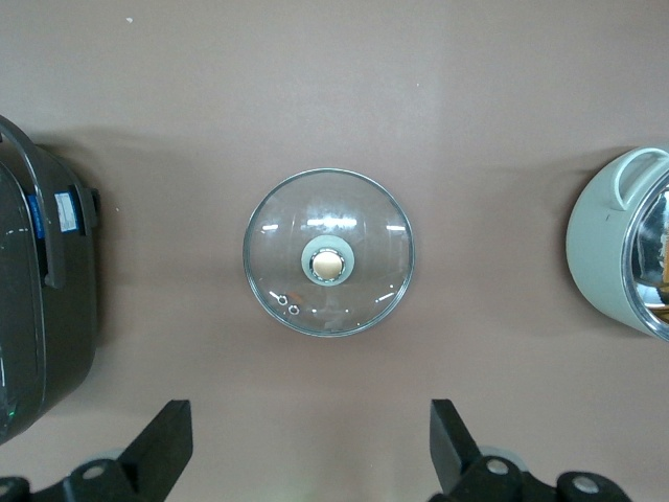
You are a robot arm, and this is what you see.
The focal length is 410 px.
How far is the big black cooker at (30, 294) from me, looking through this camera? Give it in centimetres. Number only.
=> 42.2
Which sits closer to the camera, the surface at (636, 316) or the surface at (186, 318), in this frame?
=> surface at (636, 316)
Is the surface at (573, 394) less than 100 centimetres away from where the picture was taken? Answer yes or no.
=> yes
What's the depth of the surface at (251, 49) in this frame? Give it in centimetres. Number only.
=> 52.1
